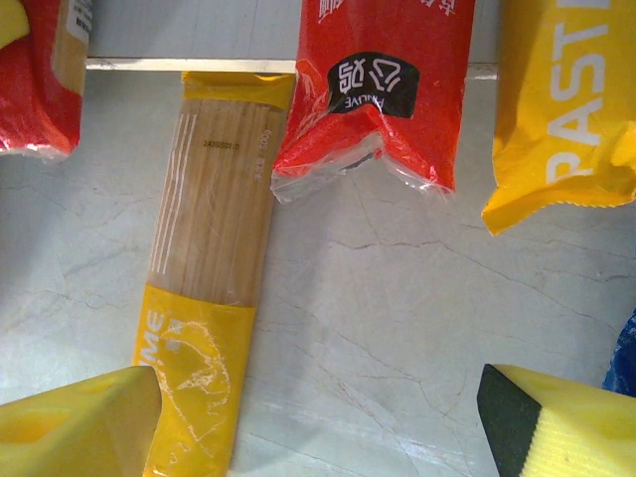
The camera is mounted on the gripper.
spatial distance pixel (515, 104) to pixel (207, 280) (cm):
19.5
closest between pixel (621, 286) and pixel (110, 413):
pixel (110, 413)
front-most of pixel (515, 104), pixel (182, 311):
pixel (515, 104)
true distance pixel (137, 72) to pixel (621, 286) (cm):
35.4
